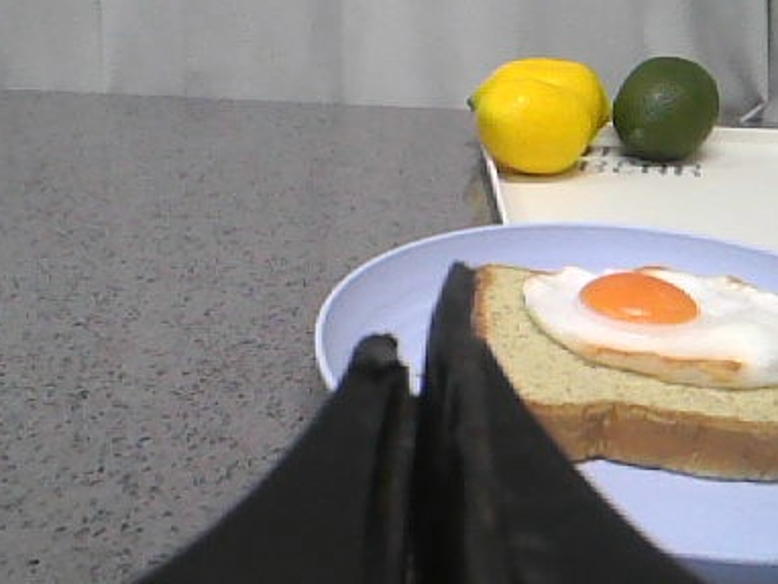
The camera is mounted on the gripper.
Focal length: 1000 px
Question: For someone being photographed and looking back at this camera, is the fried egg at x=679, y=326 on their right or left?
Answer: left

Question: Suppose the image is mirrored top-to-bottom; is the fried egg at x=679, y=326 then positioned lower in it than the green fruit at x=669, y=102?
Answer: no

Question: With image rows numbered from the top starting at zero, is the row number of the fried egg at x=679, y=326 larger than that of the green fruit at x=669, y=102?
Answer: yes

